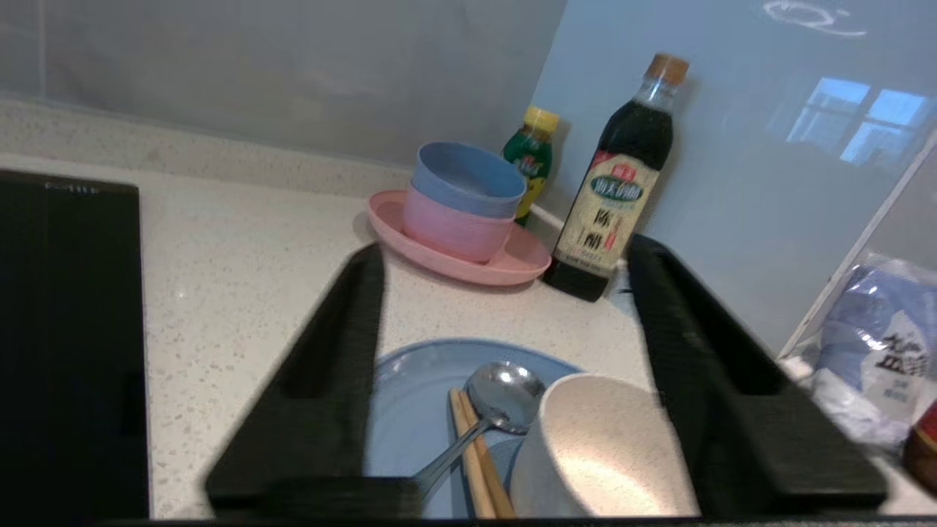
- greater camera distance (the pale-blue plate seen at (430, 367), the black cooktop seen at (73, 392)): pale-blue plate
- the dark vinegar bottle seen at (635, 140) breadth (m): 0.07
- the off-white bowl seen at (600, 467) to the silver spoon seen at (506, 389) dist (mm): 67
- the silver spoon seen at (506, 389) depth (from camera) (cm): 28
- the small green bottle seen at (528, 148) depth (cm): 59
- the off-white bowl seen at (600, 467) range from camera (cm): 24
